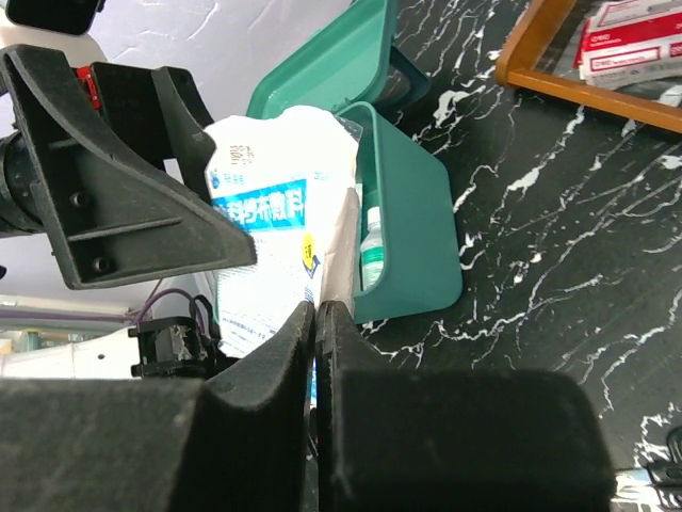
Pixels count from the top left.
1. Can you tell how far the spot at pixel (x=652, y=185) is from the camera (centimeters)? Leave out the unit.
29.1
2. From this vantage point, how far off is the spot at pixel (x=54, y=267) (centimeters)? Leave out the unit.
67.0
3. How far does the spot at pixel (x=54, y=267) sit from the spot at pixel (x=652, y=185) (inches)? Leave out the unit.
30.8
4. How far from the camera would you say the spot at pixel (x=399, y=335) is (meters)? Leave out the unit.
0.410
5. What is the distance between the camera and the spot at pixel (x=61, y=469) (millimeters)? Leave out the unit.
29
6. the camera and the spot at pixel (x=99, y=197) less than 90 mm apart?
No.
